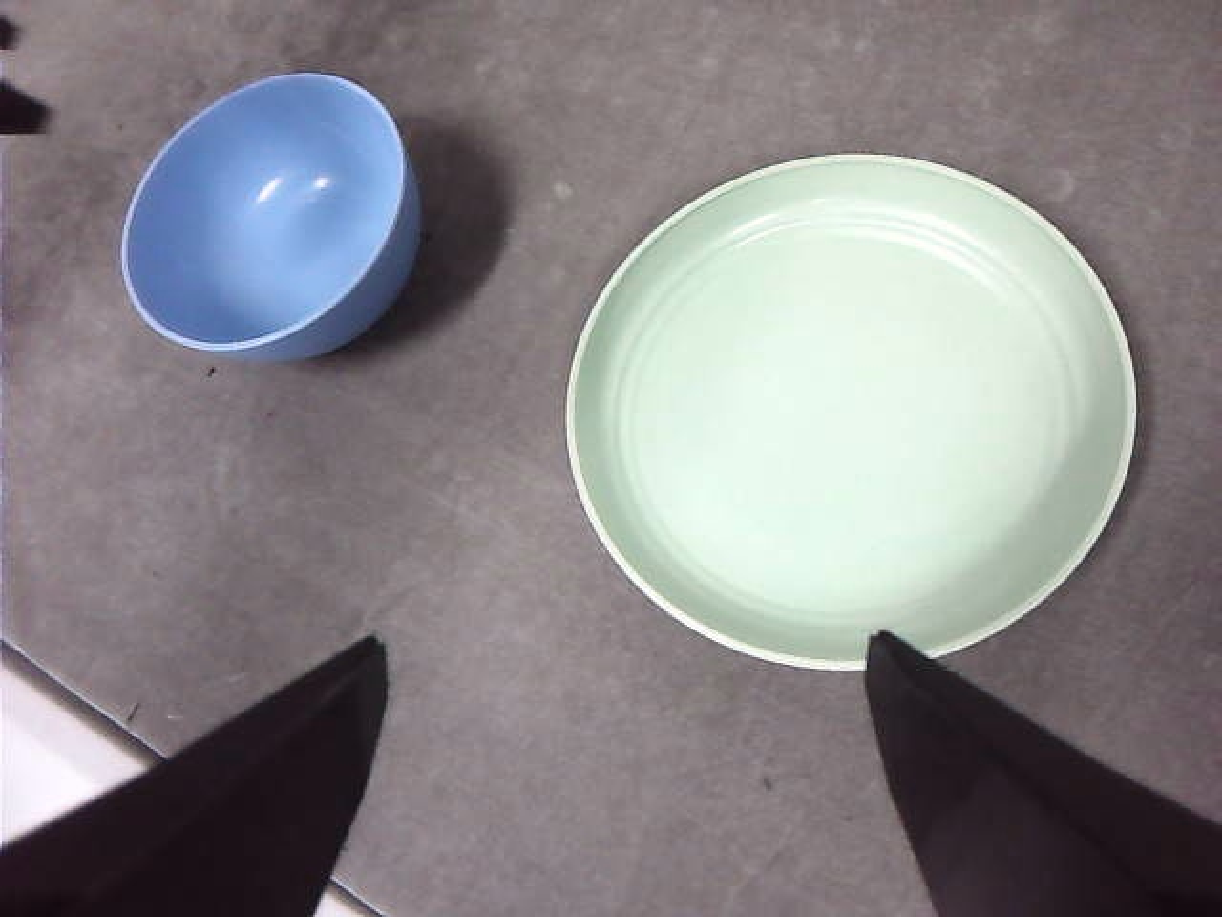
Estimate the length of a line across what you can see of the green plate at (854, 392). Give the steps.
Real size ≈ 20.0 cm
Opposite edges: (572, 458), (1129, 361)
Size in the image = √((1129 - 572)² + (458 - 361)²) = 565 px
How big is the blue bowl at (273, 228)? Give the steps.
Real size ≈ 13.2 cm
Opposite edges: (128, 216), (419, 216)
Size in the image = 419 - 128 = 291 px
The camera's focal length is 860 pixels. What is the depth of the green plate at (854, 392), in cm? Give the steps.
Depth = focal length · real size / size in the image = 860 · 20.0 / 565 = 30.4 cm
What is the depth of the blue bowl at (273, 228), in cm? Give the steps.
Depth = focal length · real size / size in the image = 860 · 13.2 / 291 = 39.0 cm
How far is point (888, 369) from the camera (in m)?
0.34
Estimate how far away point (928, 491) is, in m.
0.32
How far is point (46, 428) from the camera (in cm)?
42.8
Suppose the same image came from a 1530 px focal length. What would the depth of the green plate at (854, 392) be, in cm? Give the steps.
Depth = focal length · real size / size in the image = 1530 · 20.0 / 565 = 54.2 cm
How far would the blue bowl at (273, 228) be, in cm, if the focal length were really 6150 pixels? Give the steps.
Depth = focal length · real size / size in the image = 6150 · 13.2 / 291 = 279.0 cm
